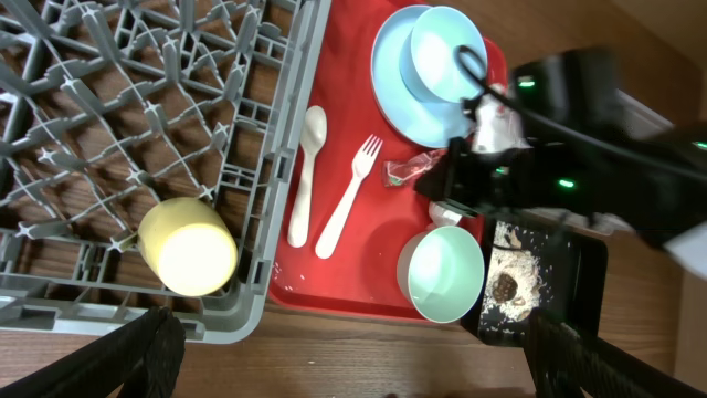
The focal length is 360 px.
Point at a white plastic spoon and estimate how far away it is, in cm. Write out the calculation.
Location: (313, 138)
Edges: (293, 245), (319, 107)
Size in the image = √((319 − 293)² + (245 − 107)²) = 140 px
Real size ≈ 15.7 cm
Distance from the camera = focal length × real size ÷ size in the image = 360 × 15.7 ÷ 140 = 40.4 cm
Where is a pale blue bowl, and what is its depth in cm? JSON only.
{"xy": [435, 90], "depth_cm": 43.2}
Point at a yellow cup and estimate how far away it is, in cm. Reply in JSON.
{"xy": [185, 239], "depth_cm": 25.8}
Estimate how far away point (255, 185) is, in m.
0.374
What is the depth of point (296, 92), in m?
0.312
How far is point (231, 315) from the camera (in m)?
0.303
